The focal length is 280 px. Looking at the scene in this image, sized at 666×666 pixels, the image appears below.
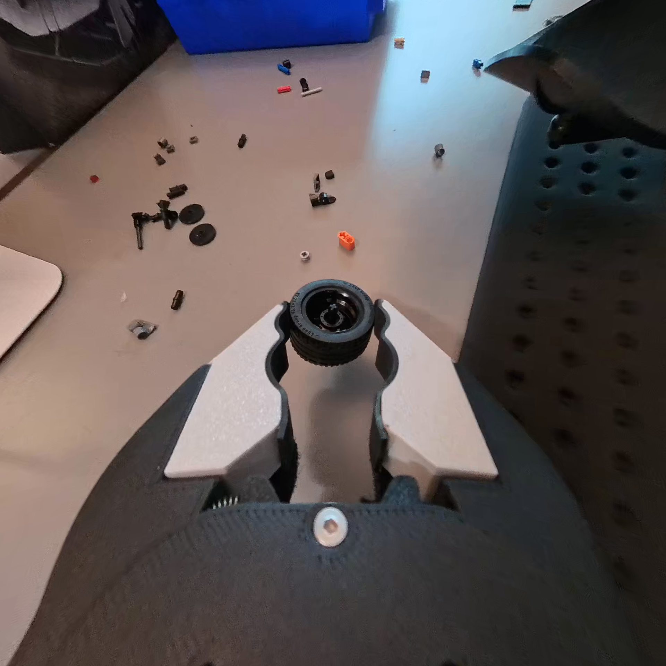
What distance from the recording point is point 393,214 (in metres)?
0.231

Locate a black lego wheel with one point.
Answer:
[331, 322]

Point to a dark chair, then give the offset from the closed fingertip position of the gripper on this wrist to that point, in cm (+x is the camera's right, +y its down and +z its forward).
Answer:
[576, 324], offset (13.5, 1.1, 0.3)

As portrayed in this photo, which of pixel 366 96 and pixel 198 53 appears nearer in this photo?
pixel 366 96

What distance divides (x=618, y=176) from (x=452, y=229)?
109mm

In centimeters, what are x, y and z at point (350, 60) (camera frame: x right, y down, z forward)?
(2.1, -33.2, 34.0)

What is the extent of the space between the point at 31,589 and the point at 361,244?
29.1 cm

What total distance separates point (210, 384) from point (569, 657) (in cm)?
8.7

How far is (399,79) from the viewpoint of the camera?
0.309 metres

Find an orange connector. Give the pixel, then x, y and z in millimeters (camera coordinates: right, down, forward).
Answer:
[347,239], at (11, -72, 218)

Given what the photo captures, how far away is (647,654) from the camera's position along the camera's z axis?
0.102m

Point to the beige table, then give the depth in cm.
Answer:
[252,162], 28.3 cm

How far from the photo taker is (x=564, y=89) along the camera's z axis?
0.443ft

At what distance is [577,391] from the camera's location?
141mm

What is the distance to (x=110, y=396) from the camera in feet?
0.641

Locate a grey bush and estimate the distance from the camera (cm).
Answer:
[305, 256], 22.0 cm

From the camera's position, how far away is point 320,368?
18.5 centimetres

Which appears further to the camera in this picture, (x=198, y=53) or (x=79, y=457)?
(x=198, y=53)

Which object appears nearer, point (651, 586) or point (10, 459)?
point (651, 586)

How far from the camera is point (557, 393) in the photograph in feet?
0.466

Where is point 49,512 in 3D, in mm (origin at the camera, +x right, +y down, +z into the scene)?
(-171, 108, 168)

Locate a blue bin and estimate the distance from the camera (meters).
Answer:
(274, 21), 0.349 meters

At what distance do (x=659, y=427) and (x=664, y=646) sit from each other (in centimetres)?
8.2
